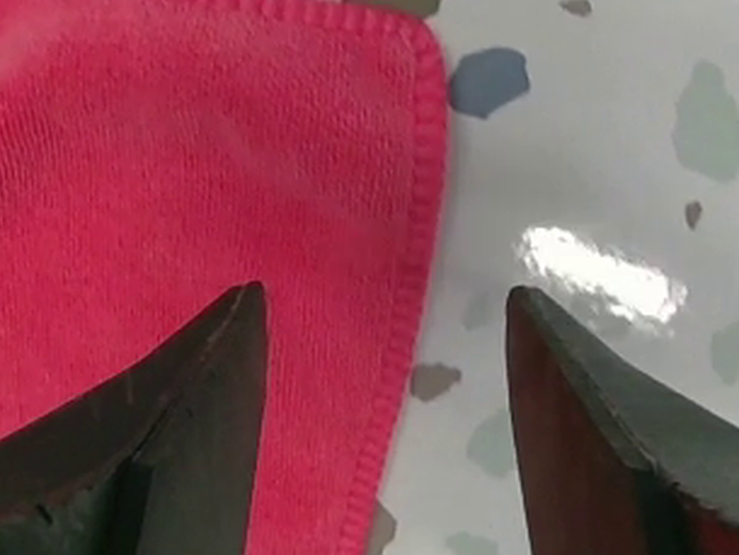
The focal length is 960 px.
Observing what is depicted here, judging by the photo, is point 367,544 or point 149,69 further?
point 367,544

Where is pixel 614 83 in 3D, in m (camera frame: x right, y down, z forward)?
(0.044, -0.035, 0.167)

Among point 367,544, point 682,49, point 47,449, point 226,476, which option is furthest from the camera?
point 367,544

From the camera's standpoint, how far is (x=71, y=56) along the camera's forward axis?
6.75 inches

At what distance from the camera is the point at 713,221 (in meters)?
0.177

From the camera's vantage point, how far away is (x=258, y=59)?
0.558ft

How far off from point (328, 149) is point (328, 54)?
0.018 meters

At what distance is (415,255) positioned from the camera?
184 millimetres

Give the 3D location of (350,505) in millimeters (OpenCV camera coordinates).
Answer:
(-4, 49, 210)

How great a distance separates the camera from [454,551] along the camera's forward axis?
8.49 inches

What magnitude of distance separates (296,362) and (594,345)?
0.294 feet

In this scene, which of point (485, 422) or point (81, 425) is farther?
point (485, 422)

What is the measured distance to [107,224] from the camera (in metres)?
0.184

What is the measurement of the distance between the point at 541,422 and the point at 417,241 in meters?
0.069

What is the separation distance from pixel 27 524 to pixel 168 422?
0.034 metres

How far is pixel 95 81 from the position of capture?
0.173 meters

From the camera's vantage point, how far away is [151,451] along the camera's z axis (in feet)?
0.279

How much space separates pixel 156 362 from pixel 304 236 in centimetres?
7.8

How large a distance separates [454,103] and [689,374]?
0.073 m

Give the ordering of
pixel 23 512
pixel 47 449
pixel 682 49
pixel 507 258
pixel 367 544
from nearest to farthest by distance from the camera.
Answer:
pixel 23 512 → pixel 47 449 → pixel 682 49 → pixel 507 258 → pixel 367 544

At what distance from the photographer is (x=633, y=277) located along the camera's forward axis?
0.601 feet

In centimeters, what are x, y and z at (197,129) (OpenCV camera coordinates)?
(-3.2, -2.8, 17.6)

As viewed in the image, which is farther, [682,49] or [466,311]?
[466,311]
